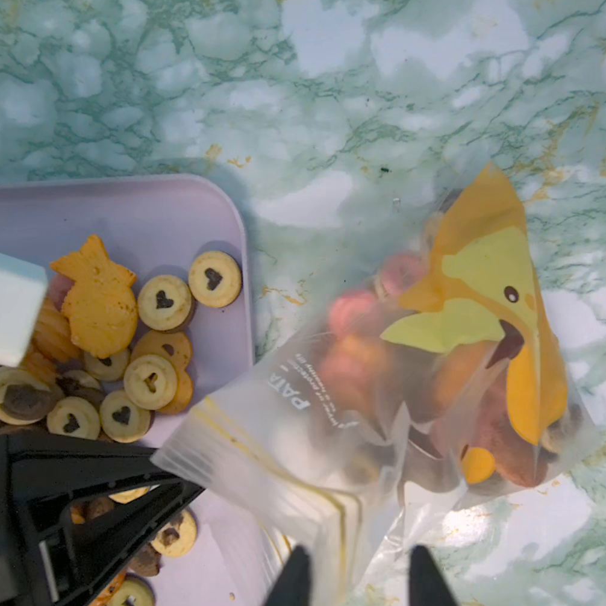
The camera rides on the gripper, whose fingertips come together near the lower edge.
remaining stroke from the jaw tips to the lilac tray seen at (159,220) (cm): 17.7
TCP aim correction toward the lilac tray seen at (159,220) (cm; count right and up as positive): [-11.3, 4.1]
